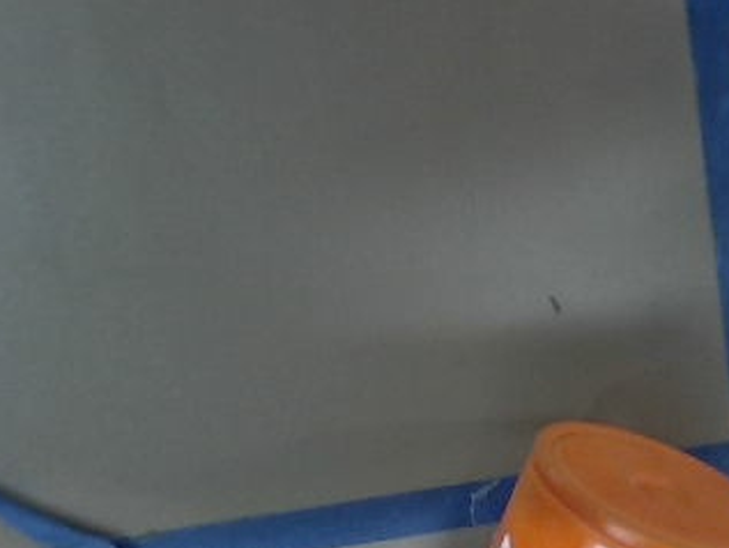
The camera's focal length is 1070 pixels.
Question: What's the 3D distance the surface at (412, 31) to the surface at (44, 210) (mm)?
Answer: about 79 millimeters

Question: The surface at (382, 254) and the surface at (605, 160): distance (mm)?
Answer: about 46 millimeters

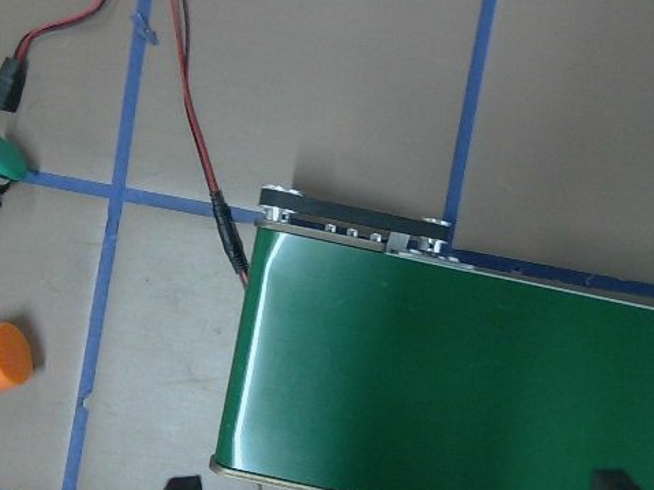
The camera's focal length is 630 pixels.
Question: What's the 3D distance the surface at (262, 367) to the surface at (515, 397) (mm)?
Answer: about 154 millimeters

Question: The surface at (403, 284) and the surface at (160, 178): distance (mm)?
Answer: about 198 millimeters

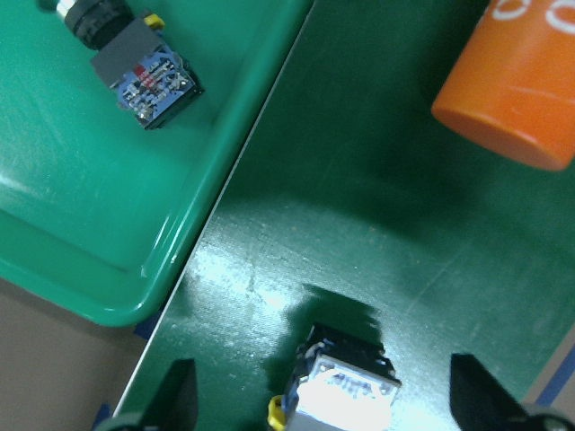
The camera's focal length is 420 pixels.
Question: What's the 3D distance the surface at (148, 267) to the surface at (227, 388) (mm)?
Answer: about 88 millimeters

Question: The surface at (556, 146) and the surface at (561, 64): distance (mm)?
Answer: about 22 millimeters

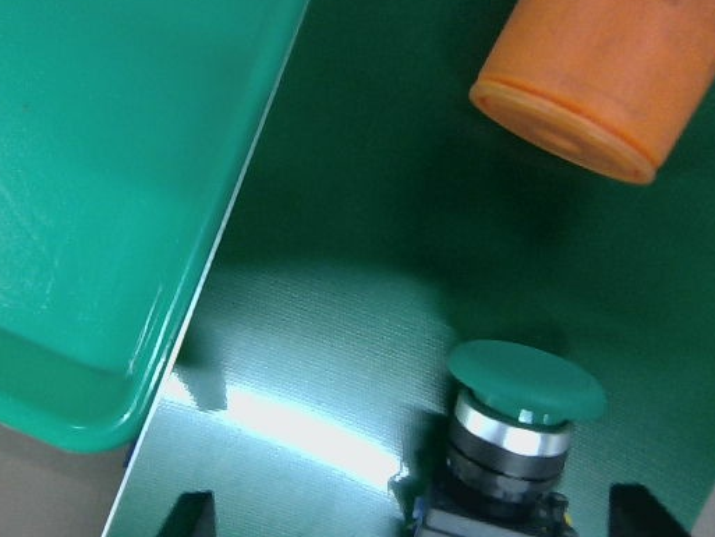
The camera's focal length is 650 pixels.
Question: What's the 3D distance the surface at (548, 158) to the surface at (287, 398) (mm)?
Answer: about 93 millimeters

Question: The surface at (558, 296) and the surface at (694, 350): distance (mm)?
Answer: about 38 millimeters

